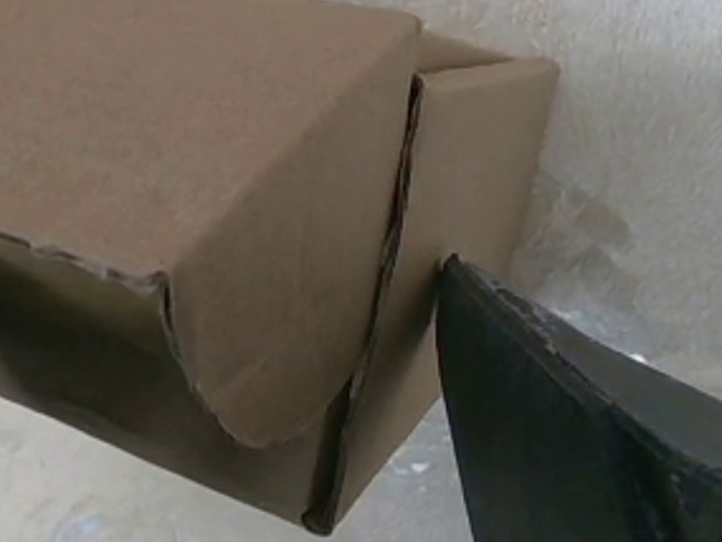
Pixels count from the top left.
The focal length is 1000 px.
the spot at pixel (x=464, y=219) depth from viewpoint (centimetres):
16.2
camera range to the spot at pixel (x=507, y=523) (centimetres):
12.1
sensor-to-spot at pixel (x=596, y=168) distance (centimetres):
21.1
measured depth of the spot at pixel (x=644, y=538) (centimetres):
8.4
